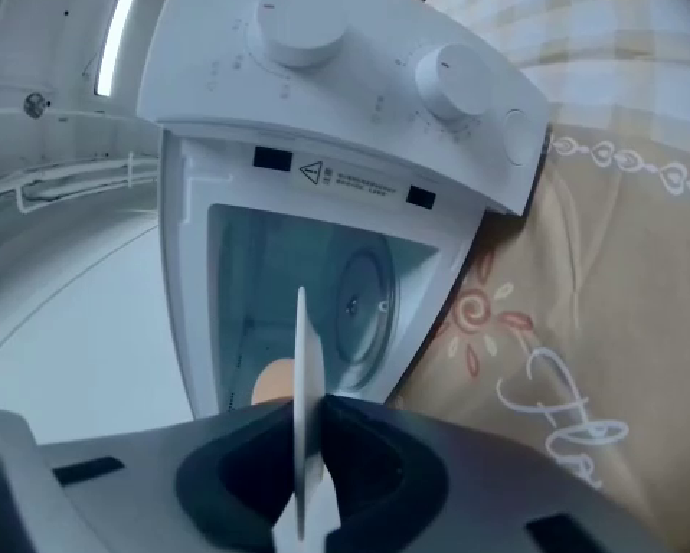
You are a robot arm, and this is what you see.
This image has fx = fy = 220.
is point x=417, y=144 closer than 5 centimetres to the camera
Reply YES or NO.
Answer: NO
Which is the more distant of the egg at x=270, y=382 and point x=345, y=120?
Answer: The egg at x=270, y=382
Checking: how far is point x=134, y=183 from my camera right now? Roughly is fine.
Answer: 171 centimetres
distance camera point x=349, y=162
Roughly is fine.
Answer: 12 centimetres
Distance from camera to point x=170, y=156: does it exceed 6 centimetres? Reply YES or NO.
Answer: YES
